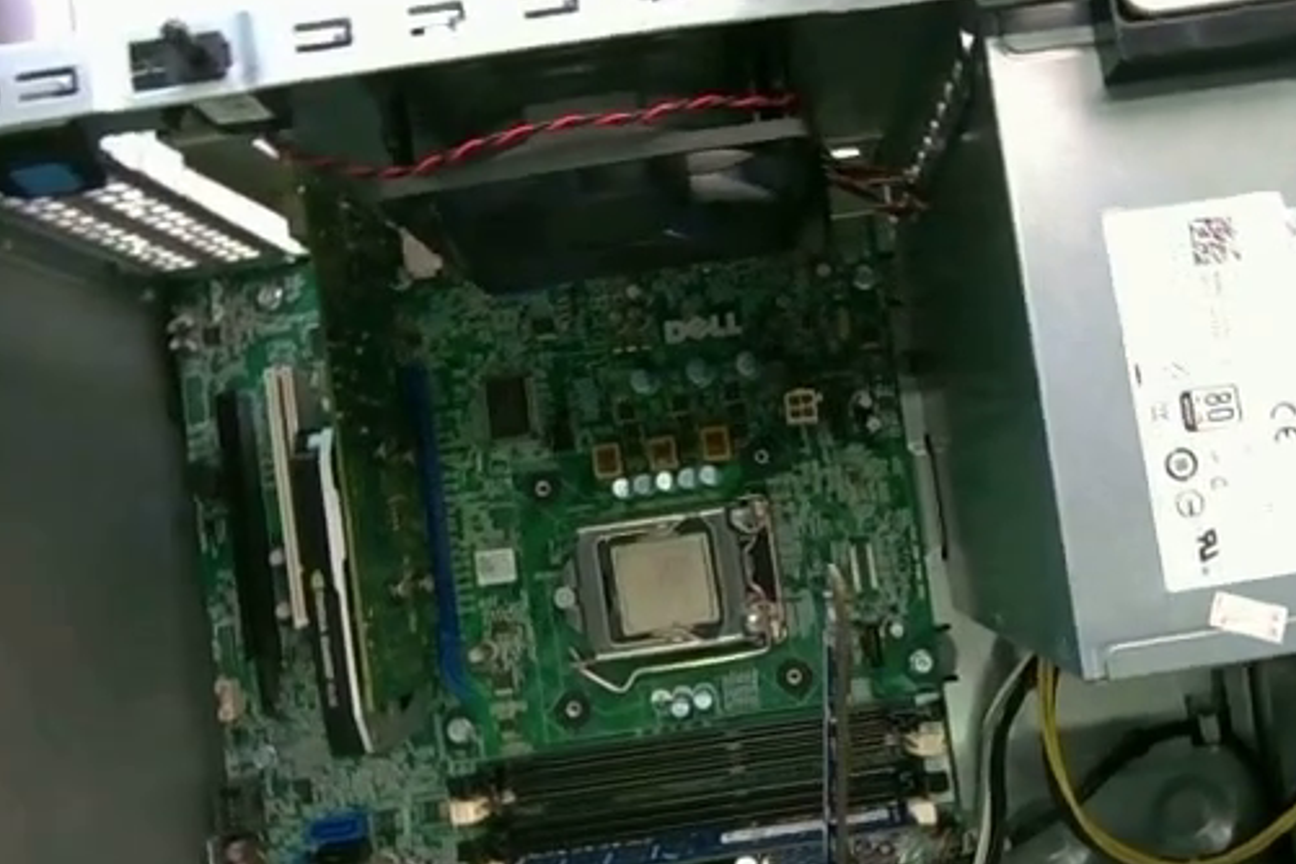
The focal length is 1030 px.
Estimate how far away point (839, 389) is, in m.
0.350
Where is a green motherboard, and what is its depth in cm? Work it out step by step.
Location: (601, 487)
Opposite edges: (206, 591), (920, 531)
Apparent size = √((920 - 206)² + (591 - 531)²) = 717 px
Real size ≈ 24.2 cm
Distance = focal length · real size / apparent size = 1030 · 24.2 / 717 = 34.8 cm
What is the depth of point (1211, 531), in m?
0.207
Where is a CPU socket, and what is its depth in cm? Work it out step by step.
Location: (676, 591)
Opposite edges: (570, 616), (776, 578)
Apparent size = √((776 - 570)² + (616 - 578)²) = 209 px
Real size ≈ 7.0 cm
Distance = focal length · real size / apparent size = 1030 · 7.0 / 209 = 34.5 cm
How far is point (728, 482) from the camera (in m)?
0.347
